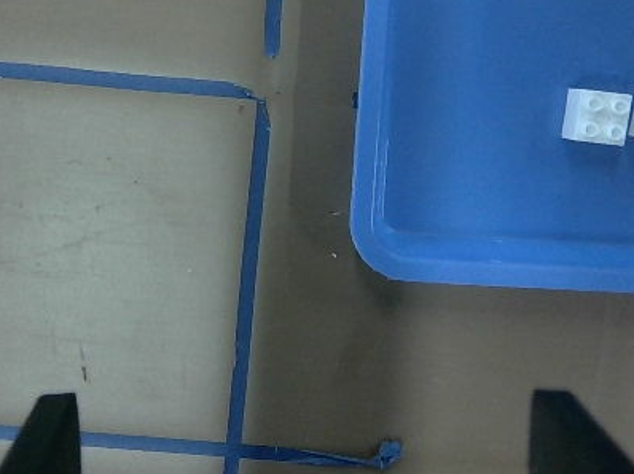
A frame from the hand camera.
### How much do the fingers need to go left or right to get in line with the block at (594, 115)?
right: 197 millimeters

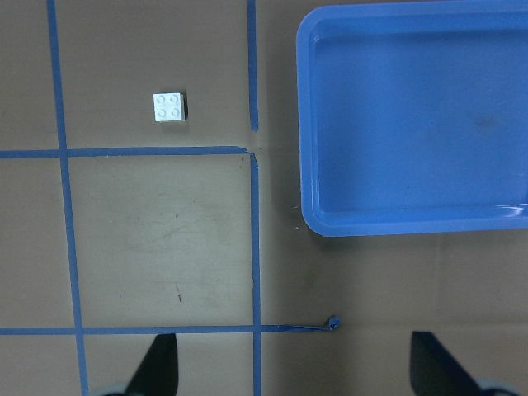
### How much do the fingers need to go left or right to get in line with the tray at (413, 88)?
right: 166 millimeters

